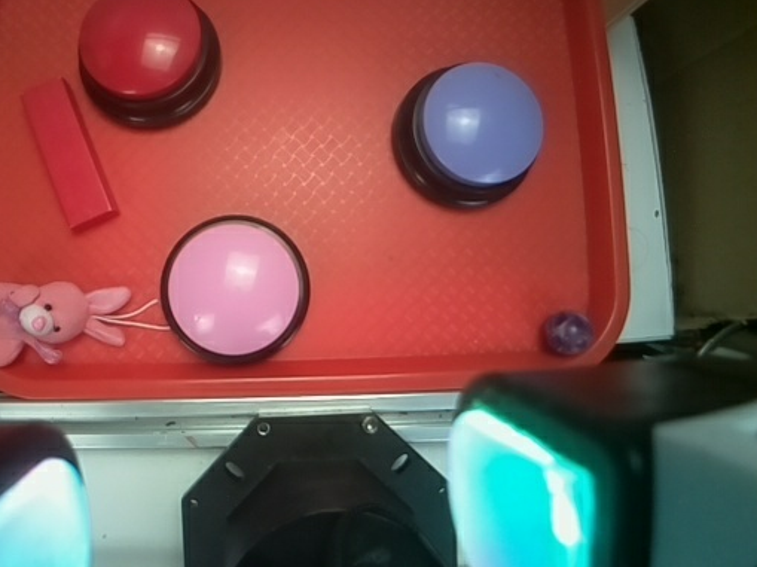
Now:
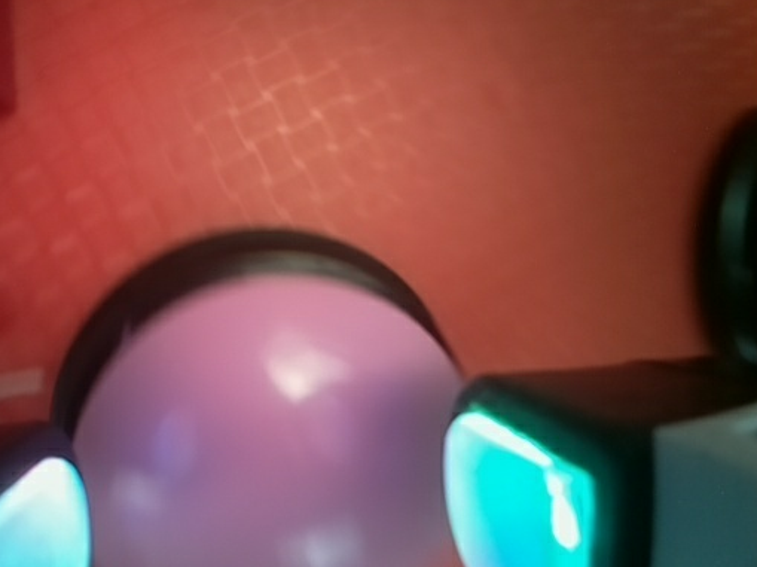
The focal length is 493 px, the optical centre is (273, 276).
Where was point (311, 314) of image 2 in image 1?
[222, 236]
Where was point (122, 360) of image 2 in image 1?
[175, 267]
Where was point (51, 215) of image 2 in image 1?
[143, 243]
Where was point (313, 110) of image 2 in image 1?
[217, 177]
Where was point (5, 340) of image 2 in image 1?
[140, 290]
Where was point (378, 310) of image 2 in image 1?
[242, 229]
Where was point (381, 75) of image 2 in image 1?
[236, 155]
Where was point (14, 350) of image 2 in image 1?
[144, 293]
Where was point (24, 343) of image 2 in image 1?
[147, 289]
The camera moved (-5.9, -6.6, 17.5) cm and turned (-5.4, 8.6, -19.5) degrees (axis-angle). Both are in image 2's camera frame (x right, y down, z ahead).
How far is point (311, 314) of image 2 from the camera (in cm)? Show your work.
Match in image 1: (222, 236)
Lens distortion: small
Without the rotation = (222, 236) rotated by (5.4, -8.6, 19.5) degrees = (171, 160)
Parallax in y = 160 - 314 = -154 px
Pixels from centre = 160 - 276 = -116 px
Depth = (focal length * move down - pixels from centre * move ahead) / parallax = (493 * (-6.6) - (-116) * 17.5) / (-154) = (-3253.8 - (-2030)) / (-154) = -1223.8 / (-154) = 7.9 cm
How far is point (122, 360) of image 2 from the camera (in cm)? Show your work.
Match in image 1: (175, 267)
Lens distortion: small
Without the rotation = (175, 267) rotated by (5.4, -8.6, 19.5) degrees = (112, 173)
Parallax in y = 173 - 360 = -187 px
Pixels from centre = 173 - 276 = -103 px
Depth = (focal length * move down - pixels from centre * move ahead) / parallax = (493 * (-6.6) - (-103) * 17.5) / (-187) = (-3253.8 - (-1802.5)) / (-187) = -1451.3 / (-187) = 7.8 cm
